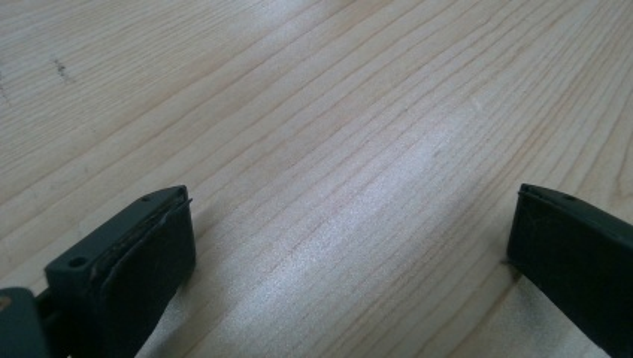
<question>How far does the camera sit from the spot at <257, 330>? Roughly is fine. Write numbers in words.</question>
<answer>Nine centimetres</answer>
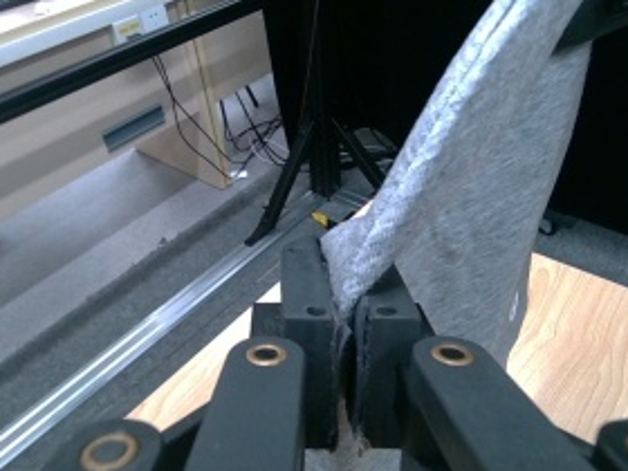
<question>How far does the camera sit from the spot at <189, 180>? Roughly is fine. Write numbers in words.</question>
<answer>One hundred eighty-three centimetres</answer>
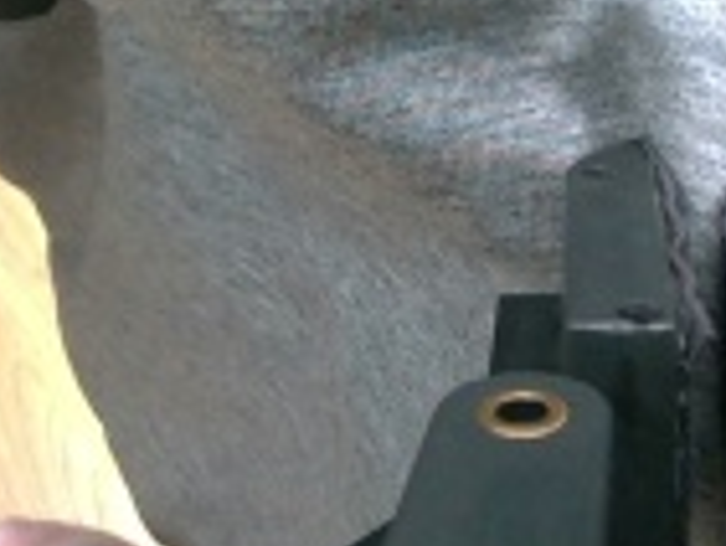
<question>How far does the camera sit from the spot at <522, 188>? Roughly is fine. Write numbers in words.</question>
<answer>Ten centimetres</answer>
